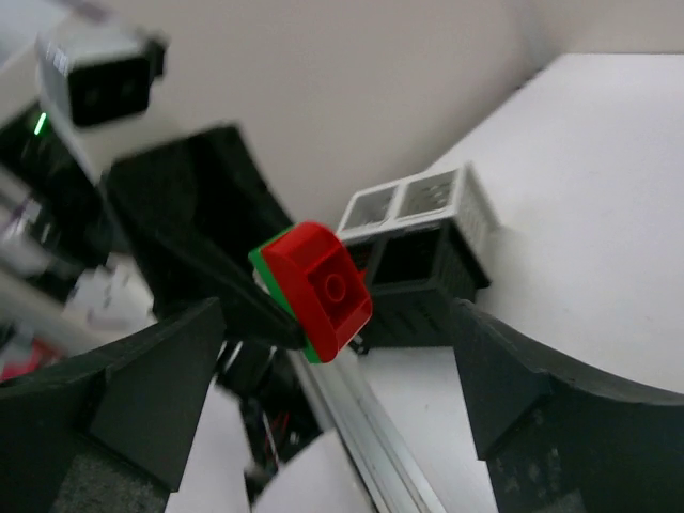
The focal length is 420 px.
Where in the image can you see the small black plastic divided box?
(419,280)

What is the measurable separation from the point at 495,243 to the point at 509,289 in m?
0.09

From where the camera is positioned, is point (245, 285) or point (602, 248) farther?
point (602, 248)

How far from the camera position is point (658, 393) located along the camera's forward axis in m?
0.07

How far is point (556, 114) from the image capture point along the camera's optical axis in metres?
0.72

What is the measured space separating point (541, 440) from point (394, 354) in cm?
50.7

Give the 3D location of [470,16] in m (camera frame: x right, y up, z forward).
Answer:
(0.232, 0.461, 0.809)

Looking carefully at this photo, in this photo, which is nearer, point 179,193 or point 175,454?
point 175,454

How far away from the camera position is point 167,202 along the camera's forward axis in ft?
0.68

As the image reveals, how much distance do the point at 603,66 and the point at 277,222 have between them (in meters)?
0.76

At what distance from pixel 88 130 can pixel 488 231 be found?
1.727 feet

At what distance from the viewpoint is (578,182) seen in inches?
23.15

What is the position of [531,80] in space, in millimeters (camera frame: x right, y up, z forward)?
(362, 347, 835)

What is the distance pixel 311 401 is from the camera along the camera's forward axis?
23.77 inches

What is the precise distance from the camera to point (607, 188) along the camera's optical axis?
0.55 metres

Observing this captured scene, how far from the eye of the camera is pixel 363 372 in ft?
1.92

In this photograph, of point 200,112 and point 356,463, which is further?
point 200,112

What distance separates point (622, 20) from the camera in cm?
68.4
